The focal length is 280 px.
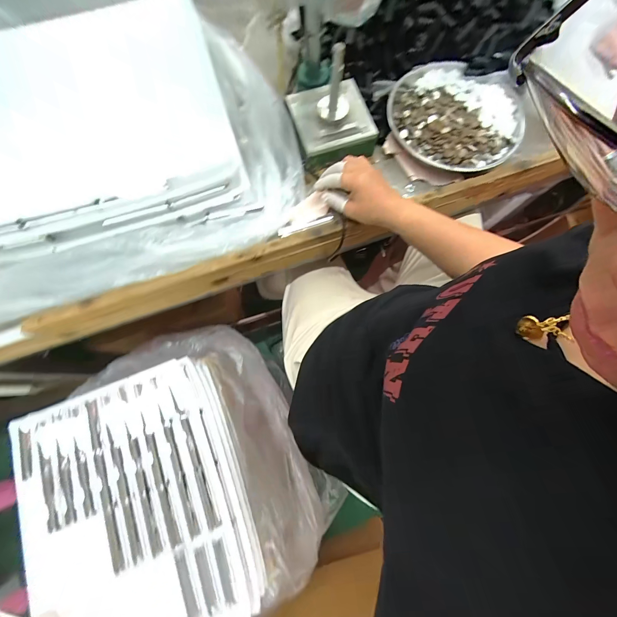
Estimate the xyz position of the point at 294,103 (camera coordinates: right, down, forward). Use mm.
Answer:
(-22, -336, 454)

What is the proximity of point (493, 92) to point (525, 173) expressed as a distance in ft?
0.507

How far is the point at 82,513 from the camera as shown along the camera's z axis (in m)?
0.452

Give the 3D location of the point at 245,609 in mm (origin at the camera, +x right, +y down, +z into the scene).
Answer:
(-96, 461, 424)

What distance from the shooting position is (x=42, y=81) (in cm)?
41.0

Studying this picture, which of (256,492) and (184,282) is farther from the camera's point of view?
(256,492)

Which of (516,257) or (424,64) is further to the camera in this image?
(424,64)

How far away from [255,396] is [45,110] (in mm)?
643

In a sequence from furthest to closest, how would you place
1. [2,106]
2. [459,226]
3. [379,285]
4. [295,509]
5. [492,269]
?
[379,285]
[295,509]
[2,106]
[459,226]
[492,269]

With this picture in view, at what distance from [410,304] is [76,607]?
64.9cm

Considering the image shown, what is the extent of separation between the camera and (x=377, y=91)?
0.508 m

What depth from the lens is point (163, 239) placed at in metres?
0.389

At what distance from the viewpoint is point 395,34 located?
1.612ft

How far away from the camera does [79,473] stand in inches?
18.45

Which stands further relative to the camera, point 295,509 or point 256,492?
point 295,509

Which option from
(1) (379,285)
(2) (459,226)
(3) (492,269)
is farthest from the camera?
(1) (379,285)

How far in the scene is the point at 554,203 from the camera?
111.1 cm

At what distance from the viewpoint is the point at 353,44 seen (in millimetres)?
469

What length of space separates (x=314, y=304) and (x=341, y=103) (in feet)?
1.095

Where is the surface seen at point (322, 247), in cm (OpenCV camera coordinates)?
(2.5, -10.5, 47.6)

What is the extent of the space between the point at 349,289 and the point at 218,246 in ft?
0.849

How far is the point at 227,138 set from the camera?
0.400m

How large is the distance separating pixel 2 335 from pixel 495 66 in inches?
35.07
